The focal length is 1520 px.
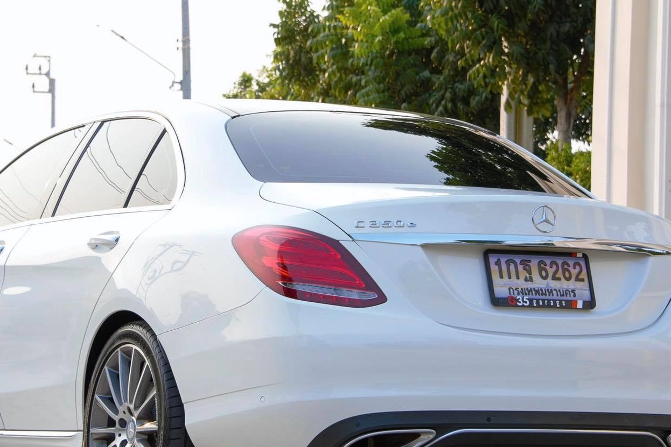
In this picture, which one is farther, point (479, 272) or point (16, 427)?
point (16, 427)

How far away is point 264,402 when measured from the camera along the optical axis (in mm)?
4600

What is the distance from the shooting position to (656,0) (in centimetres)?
1464

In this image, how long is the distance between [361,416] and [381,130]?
151 cm

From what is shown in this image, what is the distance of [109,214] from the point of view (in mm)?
5629

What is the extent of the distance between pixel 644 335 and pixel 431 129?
142 cm

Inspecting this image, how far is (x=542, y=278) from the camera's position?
483cm

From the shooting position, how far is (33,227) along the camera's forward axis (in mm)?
6089

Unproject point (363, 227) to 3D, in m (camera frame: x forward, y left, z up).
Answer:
(4.72, -0.09, -0.01)

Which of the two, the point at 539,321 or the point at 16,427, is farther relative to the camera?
the point at 16,427

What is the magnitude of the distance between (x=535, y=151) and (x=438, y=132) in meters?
32.6

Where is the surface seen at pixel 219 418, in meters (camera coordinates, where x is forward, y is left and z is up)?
(4.73, 0.36, -0.61)

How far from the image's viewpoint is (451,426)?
4620mm

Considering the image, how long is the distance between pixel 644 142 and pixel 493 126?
72.2 feet

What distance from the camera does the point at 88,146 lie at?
6.16 meters

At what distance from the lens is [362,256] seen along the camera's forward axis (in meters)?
4.66

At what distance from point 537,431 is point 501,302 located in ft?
1.35

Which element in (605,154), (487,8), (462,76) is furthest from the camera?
(462,76)

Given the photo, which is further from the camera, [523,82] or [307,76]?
[307,76]

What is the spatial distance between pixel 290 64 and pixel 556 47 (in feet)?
58.0

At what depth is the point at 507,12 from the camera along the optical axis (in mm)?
25171

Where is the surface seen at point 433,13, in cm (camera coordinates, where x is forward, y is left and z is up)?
(2548, -165, 354)

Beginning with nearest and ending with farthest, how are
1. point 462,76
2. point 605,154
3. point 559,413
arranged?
point 559,413 < point 605,154 < point 462,76
